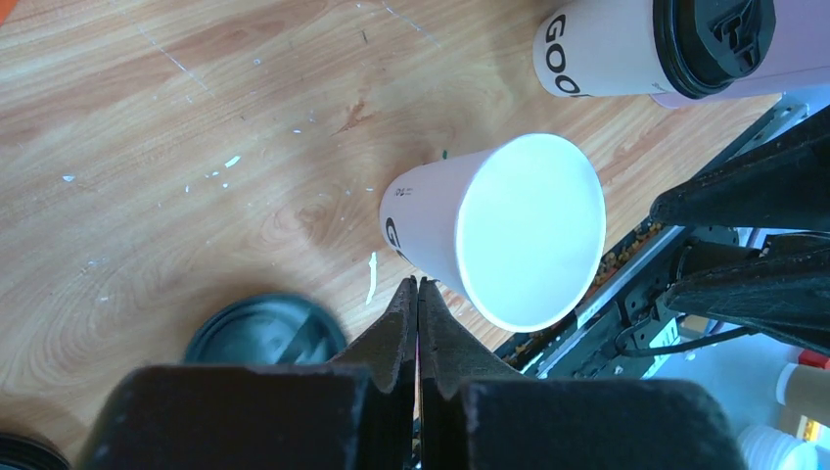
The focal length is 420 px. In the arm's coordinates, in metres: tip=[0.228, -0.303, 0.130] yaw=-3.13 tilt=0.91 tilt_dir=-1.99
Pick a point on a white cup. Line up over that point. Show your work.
White cup: pixel (493, 212)
Where the gripper would land: (324, 251)
Error right in the picture ~ 0.043 m
Error up in the picture ~ 0.026 m
Picture right, in the arm's axes = (cos(yaw), sin(yaw)) = (cos(-3.13), sin(-3.13)) = (-1.000, -0.012)
Picture up, in the arm's axes = (-sin(yaw), cos(yaw)) = (0.012, -1.000)
Move = error right * picture right + error up * picture up = 0.043 * (-1.000, -0.012) + 0.026 * (0.012, -1.000) = (-0.043, -0.027) m
New position = tip + move = (0.228, -0.303) + (-0.043, -0.027) = (0.185, -0.330) m
Distance to move = sqrt((-0.043)**2 + (-0.027)**2) = 0.051 m
Lined up before moving (within 0.02 m)? 0.051 >= 0.02, so no
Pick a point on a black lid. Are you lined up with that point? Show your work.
Black lid: pixel (713, 34)
Where the gripper would land: (324, 251)
Error right in the picture ~ 0.169 m
Error up in the picture ~ 0.119 m
Picture right, in the arm's axes = (cos(yaw), sin(yaw)) = (cos(-3.13), sin(-3.13)) = (-1.000, -0.012)
Picture up, in the arm's axes = (-sin(yaw), cos(yaw)) = (0.012, -1.000)
Move = error right * picture right + error up * picture up = 0.169 * (-1.000, -0.012) + 0.119 * (0.012, -1.000) = (-0.168, -0.121) m
New position = tip + move = (0.228, -0.303) + (-0.168, -0.121) = (0.060, -0.424) m
Distance to move = sqrt((-0.168)**2 + (-0.121)**2) = 0.207 m
Lined up (within 0.02 m)? 0.207 >= 0.02, so no
